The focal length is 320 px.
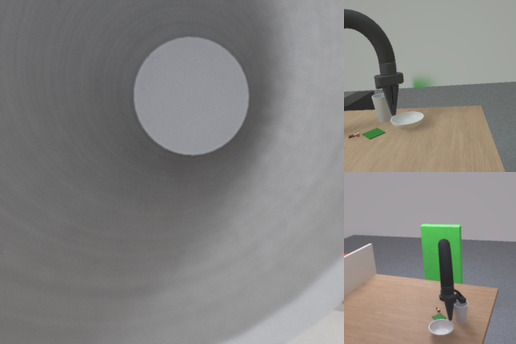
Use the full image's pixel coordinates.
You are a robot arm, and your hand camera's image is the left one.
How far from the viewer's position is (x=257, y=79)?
0.104 metres

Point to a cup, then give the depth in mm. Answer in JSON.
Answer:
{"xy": [118, 114], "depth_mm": 119}

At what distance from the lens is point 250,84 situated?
119mm

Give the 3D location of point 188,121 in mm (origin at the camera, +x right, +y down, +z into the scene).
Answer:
(7, -21, 131)

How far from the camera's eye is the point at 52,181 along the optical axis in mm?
72

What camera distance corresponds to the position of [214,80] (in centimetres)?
12.7

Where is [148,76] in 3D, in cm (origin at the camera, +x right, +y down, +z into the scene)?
(-0.9, -3.9, 13.2)

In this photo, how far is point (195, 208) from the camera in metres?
0.070

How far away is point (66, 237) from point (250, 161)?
0.140 ft

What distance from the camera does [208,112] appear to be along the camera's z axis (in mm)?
129

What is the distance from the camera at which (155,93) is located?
0.132m

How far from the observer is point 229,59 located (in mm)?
124
